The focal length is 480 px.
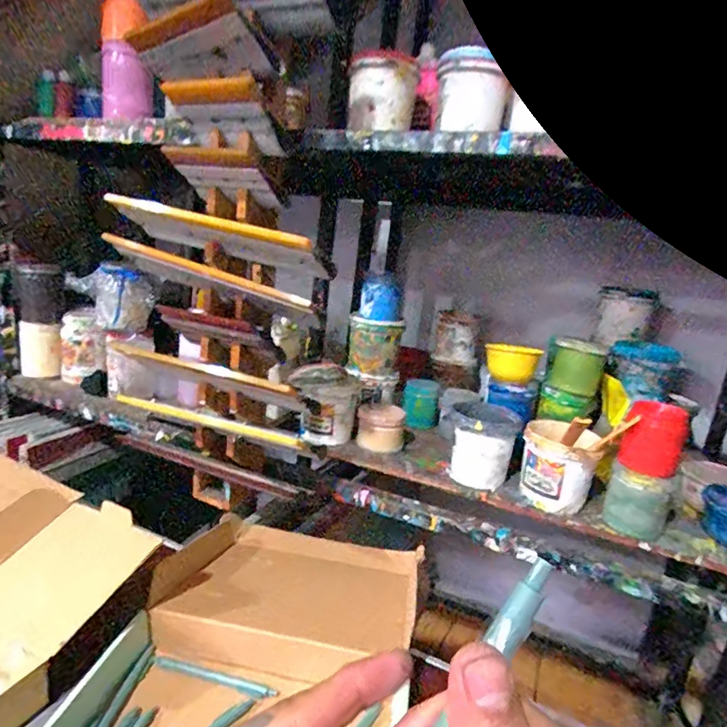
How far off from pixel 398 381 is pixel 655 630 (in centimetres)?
61.3

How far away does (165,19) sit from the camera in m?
0.632

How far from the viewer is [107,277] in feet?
3.396

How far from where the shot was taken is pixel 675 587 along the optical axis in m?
0.660

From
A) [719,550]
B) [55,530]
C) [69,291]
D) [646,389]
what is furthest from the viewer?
[69,291]

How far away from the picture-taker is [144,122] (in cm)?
81.1

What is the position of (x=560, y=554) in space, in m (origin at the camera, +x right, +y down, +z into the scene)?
(0.294, 0.285, 0.713)

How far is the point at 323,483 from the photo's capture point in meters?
0.845

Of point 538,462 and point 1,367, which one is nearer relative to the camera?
point 538,462

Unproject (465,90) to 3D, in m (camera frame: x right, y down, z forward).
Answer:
(0.160, -0.428, 0.749)

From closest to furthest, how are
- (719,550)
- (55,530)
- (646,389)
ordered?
(55,530)
(719,550)
(646,389)

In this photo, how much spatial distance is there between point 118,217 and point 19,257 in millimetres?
536

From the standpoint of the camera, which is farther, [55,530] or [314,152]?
[314,152]

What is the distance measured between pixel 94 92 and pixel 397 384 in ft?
2.781

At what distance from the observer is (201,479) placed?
833 millimetres

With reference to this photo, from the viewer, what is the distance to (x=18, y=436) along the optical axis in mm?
1083

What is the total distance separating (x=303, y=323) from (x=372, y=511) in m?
0.450

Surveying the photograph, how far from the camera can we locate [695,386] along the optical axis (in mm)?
1110

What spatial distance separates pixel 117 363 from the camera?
3.397 feet

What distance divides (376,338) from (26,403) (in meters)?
0.841

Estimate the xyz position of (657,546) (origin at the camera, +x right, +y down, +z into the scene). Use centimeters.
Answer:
(44.2, 27.5, 72.0)

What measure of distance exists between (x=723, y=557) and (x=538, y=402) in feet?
1.202

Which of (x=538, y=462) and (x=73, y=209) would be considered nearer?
(x=538, y=462)
